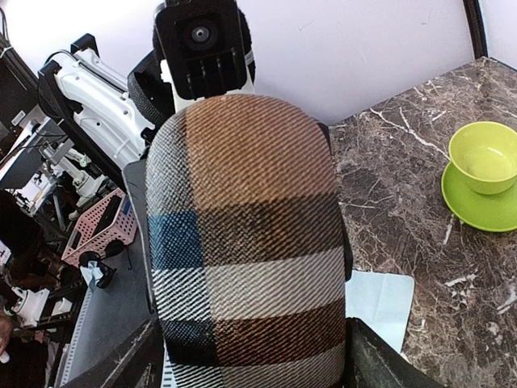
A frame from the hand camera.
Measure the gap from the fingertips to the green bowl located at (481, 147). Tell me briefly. 41.0 centimeters.
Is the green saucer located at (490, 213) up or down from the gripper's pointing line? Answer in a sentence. Move the gripper down.
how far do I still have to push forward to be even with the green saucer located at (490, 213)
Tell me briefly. Looks like 16.1 centimeters.
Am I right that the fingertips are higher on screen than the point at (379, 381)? Yes.
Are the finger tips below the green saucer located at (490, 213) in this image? Yes.
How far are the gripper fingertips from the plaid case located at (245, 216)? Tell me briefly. Looks like 5.0 centimeters.
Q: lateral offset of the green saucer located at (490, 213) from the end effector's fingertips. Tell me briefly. Best guess: 30.0 centimeters to the right.
